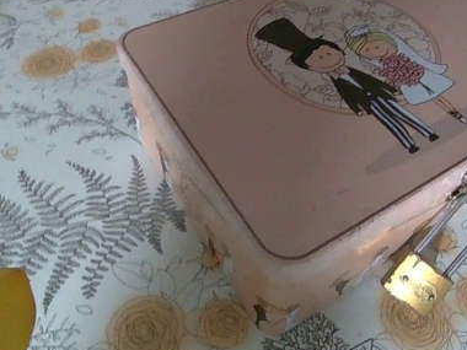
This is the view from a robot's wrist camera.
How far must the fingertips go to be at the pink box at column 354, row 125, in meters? approx. 0.161 m
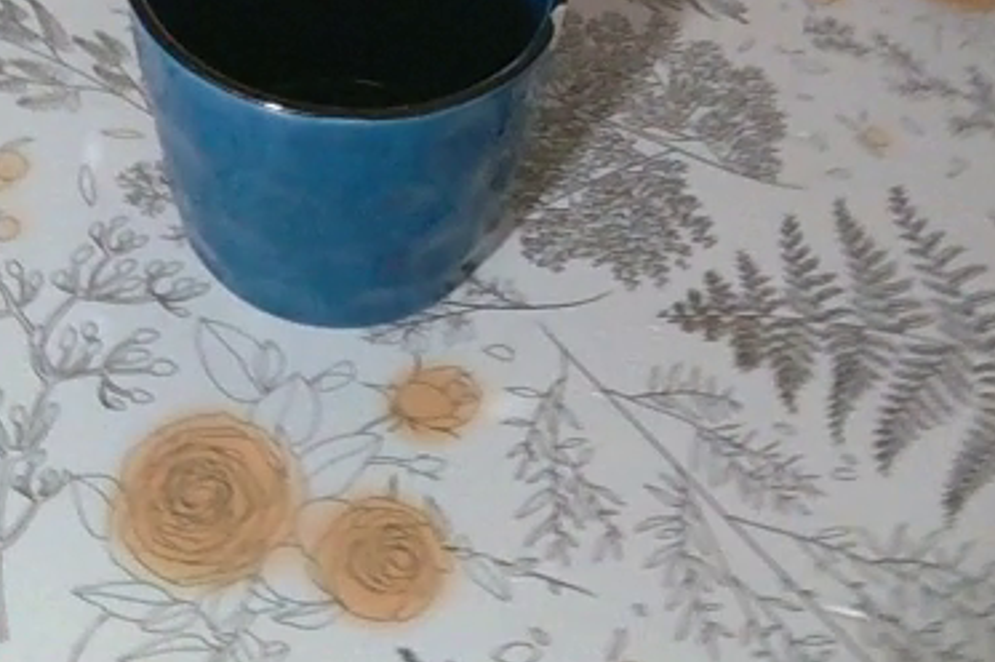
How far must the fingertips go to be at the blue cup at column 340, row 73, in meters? approx. 0.207 m
